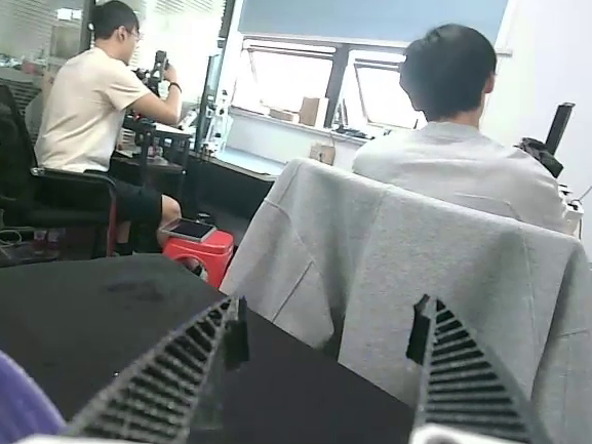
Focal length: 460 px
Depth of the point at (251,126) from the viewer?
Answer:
around 3.420 m
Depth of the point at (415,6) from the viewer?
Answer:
around 2.557 m
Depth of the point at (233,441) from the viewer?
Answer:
around 0.432 m
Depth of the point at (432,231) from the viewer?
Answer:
around 0.646 m
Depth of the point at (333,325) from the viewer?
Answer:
around 0.747 m
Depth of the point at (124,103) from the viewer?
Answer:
around 2.023 m
